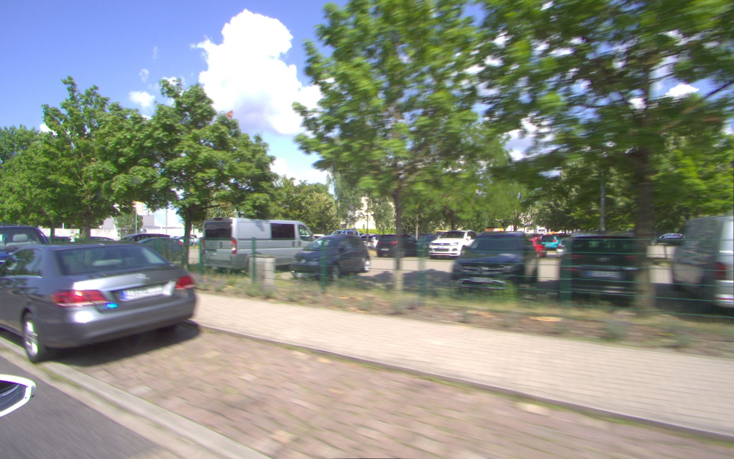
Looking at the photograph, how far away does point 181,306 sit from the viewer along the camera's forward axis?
17.2 ft

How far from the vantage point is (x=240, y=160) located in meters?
16.3

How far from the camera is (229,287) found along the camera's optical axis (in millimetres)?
9778

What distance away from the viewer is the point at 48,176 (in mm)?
17982

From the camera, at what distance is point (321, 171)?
8968 mm

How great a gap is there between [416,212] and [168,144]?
14.4 metres

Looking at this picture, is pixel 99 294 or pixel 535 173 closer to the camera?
pixel 99 294

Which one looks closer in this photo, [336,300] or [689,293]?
[336,300]

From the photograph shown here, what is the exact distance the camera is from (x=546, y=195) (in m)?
9.48

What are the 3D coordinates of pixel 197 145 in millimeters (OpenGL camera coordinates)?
(-5719, 2949, -12617)

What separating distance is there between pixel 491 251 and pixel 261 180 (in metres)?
11.7

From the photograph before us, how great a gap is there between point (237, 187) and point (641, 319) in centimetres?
1523

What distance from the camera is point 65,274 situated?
458cm

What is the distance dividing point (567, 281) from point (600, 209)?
1833 cm

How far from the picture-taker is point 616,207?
66.5ft

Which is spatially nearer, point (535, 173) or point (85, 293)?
point (85, 293)

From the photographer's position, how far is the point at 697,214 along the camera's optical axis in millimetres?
19649

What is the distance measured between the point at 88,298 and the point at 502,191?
2368cm

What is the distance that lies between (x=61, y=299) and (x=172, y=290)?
119cm

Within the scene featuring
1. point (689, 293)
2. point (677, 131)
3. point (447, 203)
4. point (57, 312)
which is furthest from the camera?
point (447, 203)

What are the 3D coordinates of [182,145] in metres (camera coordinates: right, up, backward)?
(-6.26, 2.98, -12.74)

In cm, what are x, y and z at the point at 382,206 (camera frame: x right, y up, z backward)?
(98, 192, -2537)

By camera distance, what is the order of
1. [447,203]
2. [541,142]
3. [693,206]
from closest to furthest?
[541,142] < [693,206] < [447,203]
